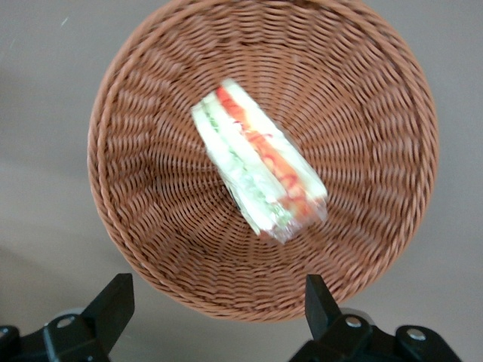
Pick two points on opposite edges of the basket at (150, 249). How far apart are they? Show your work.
Actual size ≈ 29.0 cm
Edge pixels: (87, 161), (438, 161)
Size in the image = 438 - 87 = 351 px
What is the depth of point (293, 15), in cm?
23.4
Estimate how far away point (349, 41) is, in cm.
23.8
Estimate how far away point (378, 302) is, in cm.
32.9
